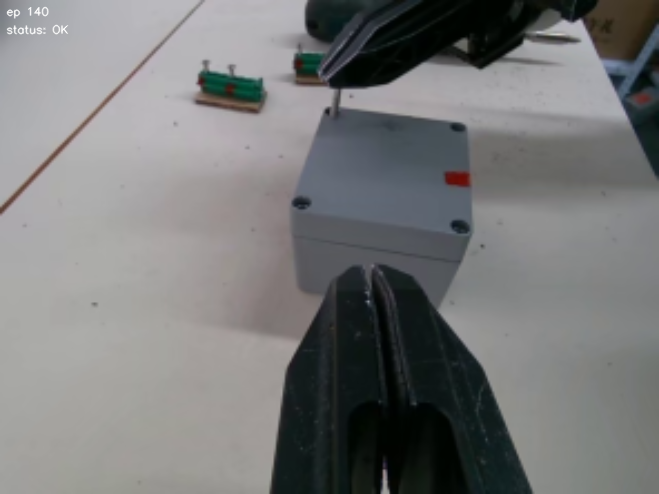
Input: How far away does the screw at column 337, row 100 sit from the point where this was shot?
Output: 18.2 centimetres
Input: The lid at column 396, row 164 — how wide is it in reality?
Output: 6.6 centimetres
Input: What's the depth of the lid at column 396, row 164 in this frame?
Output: 16.9 centimetres
